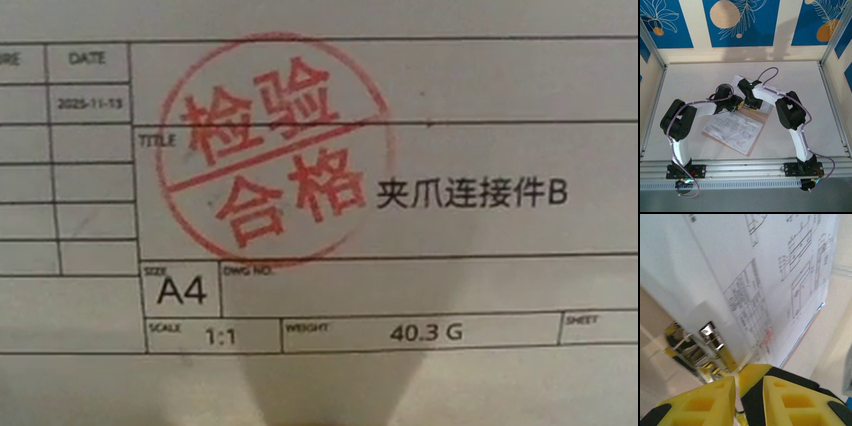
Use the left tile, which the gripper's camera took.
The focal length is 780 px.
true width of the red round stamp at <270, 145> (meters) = 0.024
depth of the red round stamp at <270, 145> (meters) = 0.080
